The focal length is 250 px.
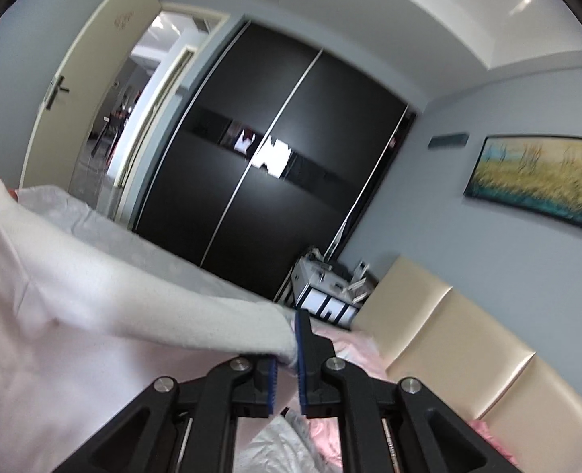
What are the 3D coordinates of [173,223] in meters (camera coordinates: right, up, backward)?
(-0.969, 0.122, -1.881)

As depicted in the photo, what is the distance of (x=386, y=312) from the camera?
1.119 meters

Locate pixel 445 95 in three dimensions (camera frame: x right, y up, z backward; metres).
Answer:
(1.373, 1.290, -1.643)

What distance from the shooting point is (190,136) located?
179.9 cm

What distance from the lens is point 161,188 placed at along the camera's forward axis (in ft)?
5.992

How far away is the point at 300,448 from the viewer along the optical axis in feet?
1.412

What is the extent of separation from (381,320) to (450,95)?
1.946 m

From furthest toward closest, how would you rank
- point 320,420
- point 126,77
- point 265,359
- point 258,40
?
point 126,77 → point 258,40 → point 320,420 → point 265,359

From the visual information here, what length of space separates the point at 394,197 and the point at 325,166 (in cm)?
61.0

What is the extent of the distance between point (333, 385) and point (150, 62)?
15.830 feet

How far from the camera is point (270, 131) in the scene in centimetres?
187.7

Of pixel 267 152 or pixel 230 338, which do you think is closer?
pixel 230 338

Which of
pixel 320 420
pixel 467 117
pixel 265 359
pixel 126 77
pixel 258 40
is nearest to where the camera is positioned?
pixel 265 359

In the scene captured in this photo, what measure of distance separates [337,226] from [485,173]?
1268 millimetres

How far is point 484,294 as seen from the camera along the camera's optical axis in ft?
2.431

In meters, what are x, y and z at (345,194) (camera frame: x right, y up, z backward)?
(0.454, 0.354, -2.026)

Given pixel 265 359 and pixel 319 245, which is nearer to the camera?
pixel 265 359

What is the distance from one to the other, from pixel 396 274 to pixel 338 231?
2.923 feet

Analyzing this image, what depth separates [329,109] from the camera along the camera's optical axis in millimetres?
1894

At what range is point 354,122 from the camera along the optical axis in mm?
1936

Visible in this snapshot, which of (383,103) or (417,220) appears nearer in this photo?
(417,220)

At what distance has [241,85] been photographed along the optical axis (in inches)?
70.17

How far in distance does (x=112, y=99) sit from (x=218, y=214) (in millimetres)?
3468
